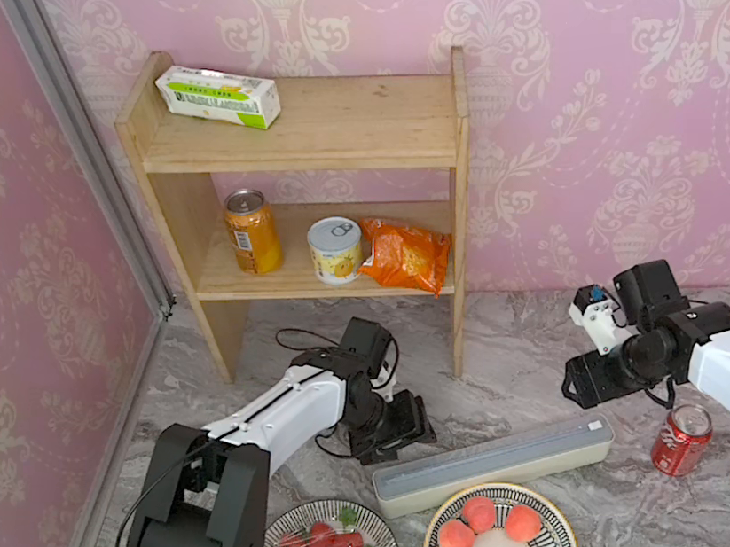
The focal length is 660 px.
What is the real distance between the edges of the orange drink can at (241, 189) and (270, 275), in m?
0.124
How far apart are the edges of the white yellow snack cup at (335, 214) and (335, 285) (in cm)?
10.1
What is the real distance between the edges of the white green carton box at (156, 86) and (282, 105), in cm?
15.8
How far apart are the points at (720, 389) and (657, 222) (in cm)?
59.1
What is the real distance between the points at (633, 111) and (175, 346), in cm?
85.1
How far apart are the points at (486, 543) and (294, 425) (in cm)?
40.5
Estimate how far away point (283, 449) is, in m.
0.605
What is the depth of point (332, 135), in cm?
81.4
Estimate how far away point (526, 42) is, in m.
0.896
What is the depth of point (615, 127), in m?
0.995
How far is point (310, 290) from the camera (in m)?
0.952
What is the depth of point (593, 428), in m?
0.973
